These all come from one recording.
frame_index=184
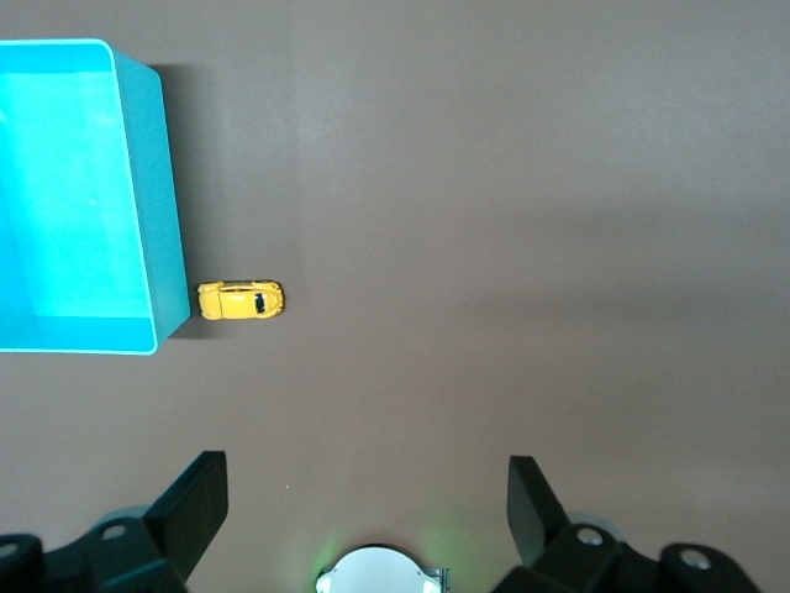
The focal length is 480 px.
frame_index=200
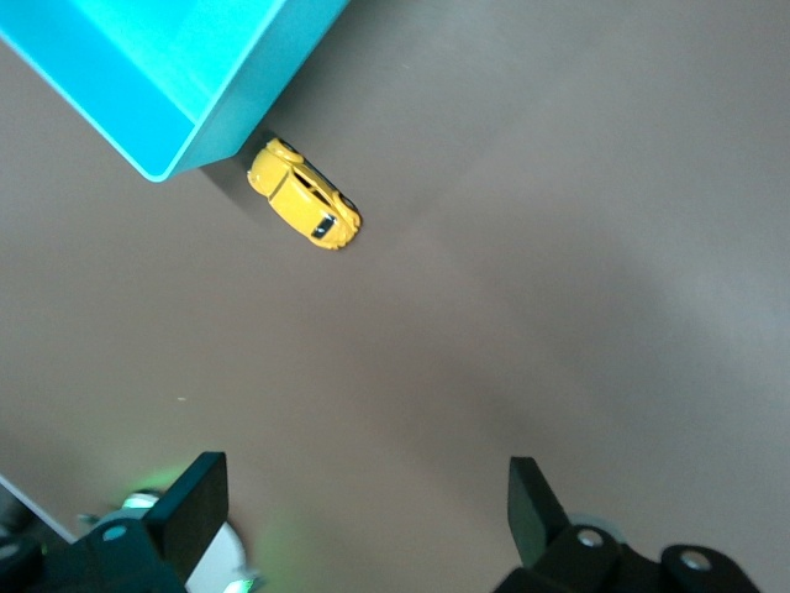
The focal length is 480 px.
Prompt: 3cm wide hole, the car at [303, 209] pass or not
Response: No

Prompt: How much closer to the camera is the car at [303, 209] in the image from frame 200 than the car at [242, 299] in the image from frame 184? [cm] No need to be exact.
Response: 19cm

